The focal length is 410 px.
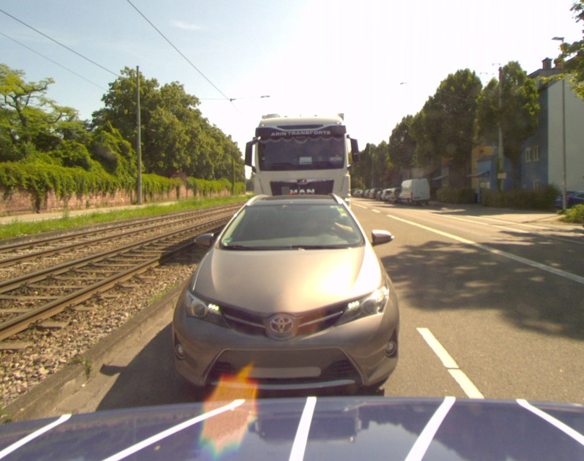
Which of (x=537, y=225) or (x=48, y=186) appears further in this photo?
(x=48, y=186)

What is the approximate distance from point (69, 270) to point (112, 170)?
24.7 m

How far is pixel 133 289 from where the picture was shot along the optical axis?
7.20 metres

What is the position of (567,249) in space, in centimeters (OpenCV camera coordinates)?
(719, 48, 1040)

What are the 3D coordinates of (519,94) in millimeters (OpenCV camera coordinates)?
(16388, -9772, 27875)

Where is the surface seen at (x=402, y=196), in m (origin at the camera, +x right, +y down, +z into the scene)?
(12.25, -3.86, 44.62)

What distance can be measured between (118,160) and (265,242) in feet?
94.0

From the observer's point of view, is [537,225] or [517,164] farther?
[517,164]

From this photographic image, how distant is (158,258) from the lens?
1064 cm

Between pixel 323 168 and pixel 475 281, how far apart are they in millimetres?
4508

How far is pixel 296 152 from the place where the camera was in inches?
475

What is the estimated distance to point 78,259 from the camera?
408 inches

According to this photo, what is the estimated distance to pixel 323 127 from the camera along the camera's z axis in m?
10.2

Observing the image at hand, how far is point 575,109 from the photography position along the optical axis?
95.4ft

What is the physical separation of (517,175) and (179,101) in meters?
40.4

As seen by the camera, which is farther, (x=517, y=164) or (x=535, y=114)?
(x=517, y=164)

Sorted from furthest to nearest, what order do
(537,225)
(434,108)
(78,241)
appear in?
(434,108), (537,225), (78,241)

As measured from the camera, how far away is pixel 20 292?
22.9 feet

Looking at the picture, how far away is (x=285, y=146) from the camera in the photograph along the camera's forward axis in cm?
1018

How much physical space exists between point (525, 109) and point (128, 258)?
92.7 feet

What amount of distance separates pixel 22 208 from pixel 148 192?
1699 cm

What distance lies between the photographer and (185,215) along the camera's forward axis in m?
24.7

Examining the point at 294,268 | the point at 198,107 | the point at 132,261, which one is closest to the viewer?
the point at 294,268
